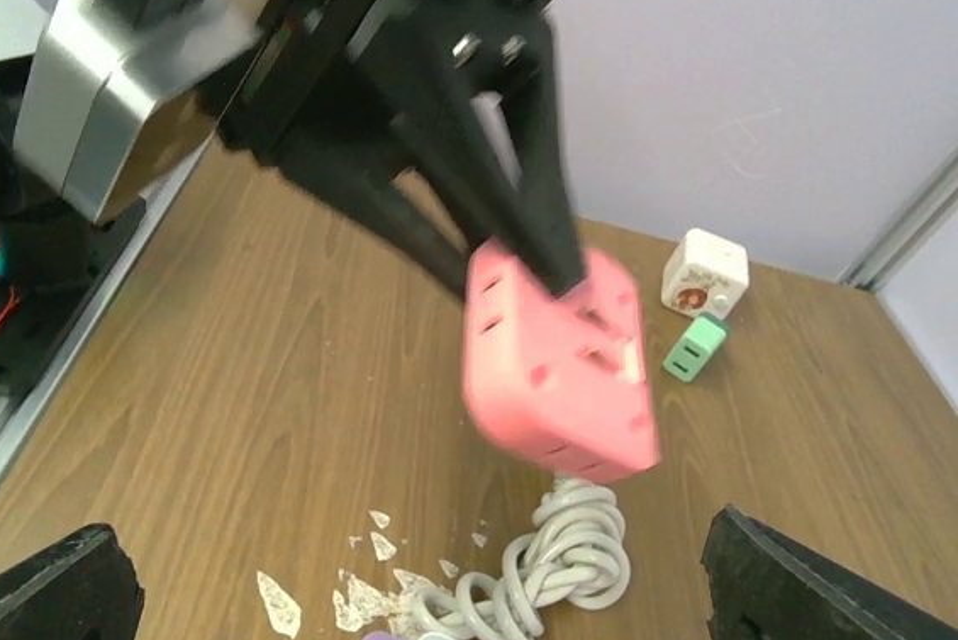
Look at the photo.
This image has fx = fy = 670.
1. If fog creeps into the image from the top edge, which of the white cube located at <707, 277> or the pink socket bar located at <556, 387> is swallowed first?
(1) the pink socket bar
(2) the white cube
(2)
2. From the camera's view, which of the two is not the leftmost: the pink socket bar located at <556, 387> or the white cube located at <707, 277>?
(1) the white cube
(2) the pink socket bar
(1)
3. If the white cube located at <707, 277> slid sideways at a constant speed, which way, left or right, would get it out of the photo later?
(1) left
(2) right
(1)
